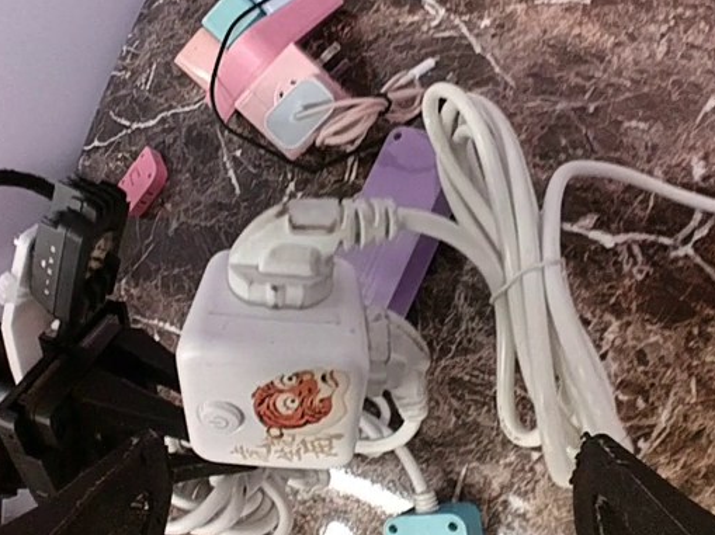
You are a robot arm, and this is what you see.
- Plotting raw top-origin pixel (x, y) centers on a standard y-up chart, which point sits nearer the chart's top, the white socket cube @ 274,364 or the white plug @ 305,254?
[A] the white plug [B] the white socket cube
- B
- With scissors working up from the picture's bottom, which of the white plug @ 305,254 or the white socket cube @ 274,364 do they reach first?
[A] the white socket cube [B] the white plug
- A
